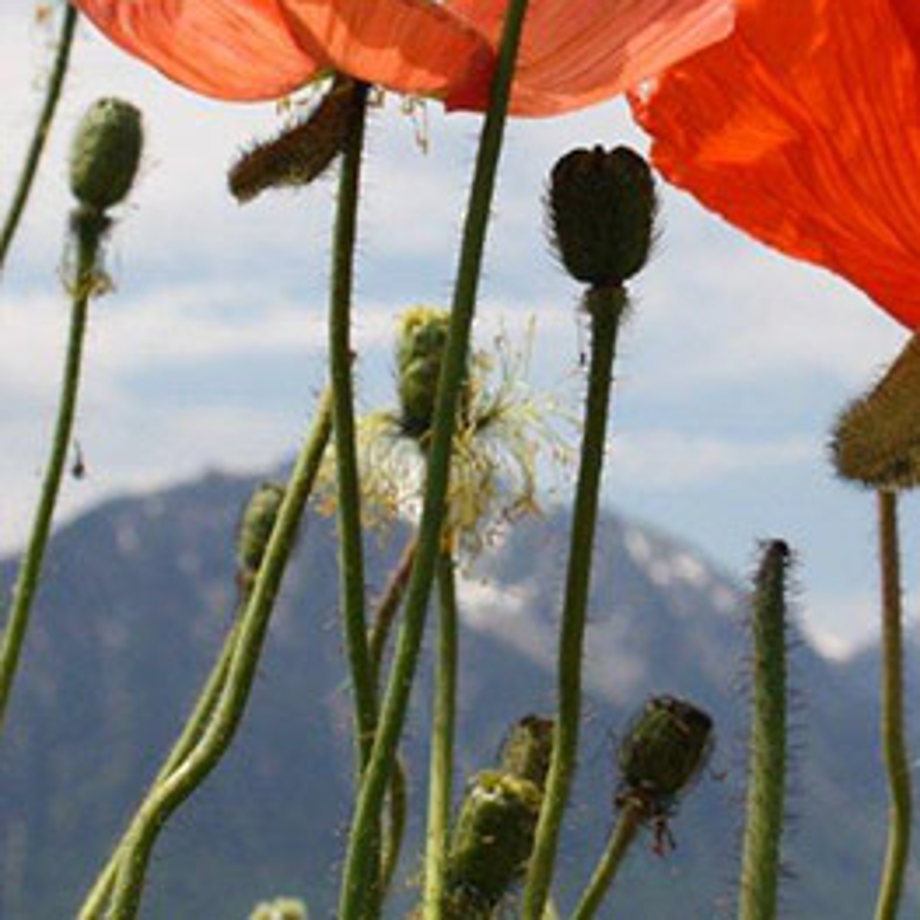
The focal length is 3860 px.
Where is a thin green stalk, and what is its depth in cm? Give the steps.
Position in the image: (344, 428)
Edges: (358, 85), (358, 764)
Apparent span = 764 - 85 = 679 px
True span: about 6.2 cm
Distance from the camera = focal length * true span / apparent span = 3860 * 6.2 / 679 = 35.2 cm
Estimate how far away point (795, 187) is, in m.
0.363
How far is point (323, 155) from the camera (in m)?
0.384
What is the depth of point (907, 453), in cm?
34.9
